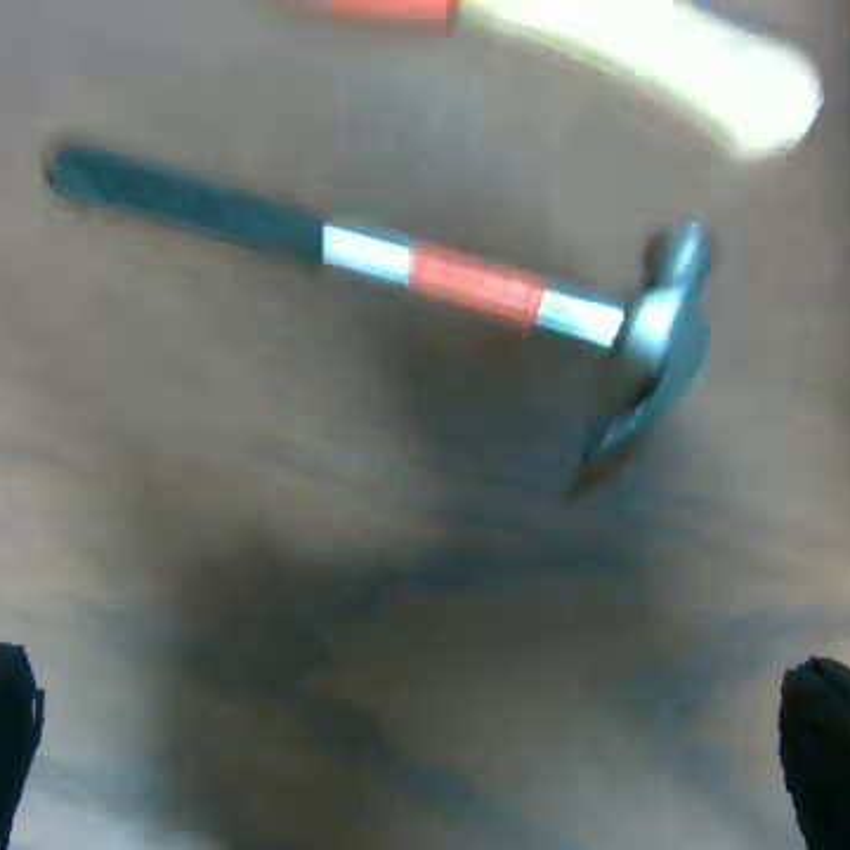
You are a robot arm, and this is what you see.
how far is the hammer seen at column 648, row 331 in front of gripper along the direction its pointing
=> About 11.2 centimeters.
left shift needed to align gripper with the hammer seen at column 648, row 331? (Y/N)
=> N
